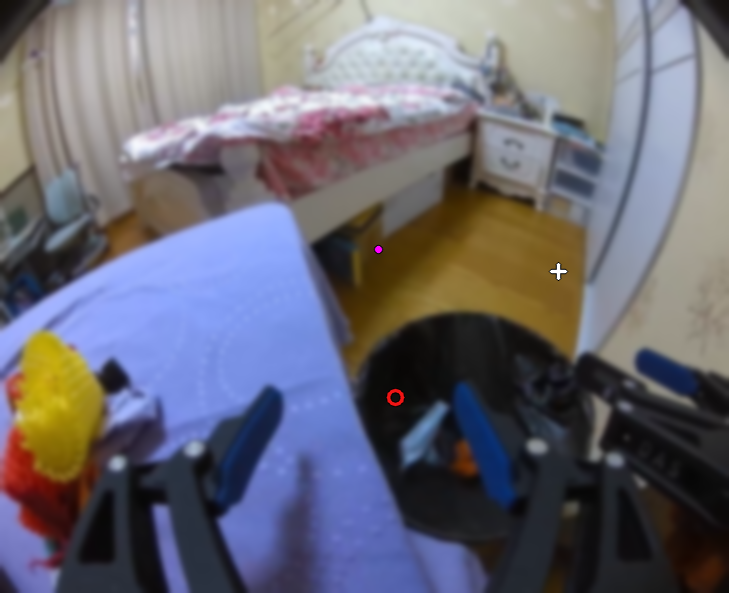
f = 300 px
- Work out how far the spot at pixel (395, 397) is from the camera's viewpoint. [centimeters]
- 36 centimetres
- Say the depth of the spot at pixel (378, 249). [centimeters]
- 126 centimetres
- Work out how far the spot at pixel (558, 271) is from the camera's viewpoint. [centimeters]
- 117 centimetres
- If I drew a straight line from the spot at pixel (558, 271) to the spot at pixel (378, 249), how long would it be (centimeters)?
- 86 centimetres
